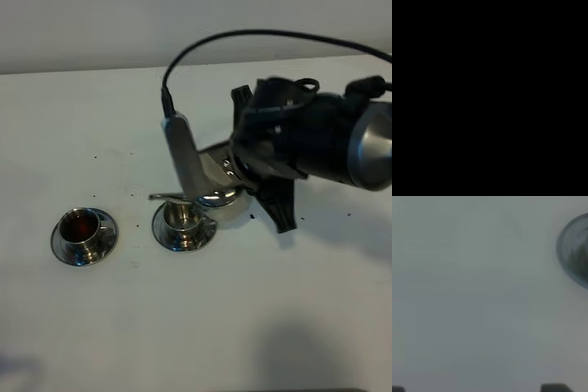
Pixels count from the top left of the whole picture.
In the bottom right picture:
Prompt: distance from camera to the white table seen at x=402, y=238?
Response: 17.1 inches

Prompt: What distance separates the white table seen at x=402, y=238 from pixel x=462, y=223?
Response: 2.2 inches

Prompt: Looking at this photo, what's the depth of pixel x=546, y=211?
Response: 18.4 inches

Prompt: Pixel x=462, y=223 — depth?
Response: 17.7 inches

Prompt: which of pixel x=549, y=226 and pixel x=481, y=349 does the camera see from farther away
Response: Pixel x=549, y=226

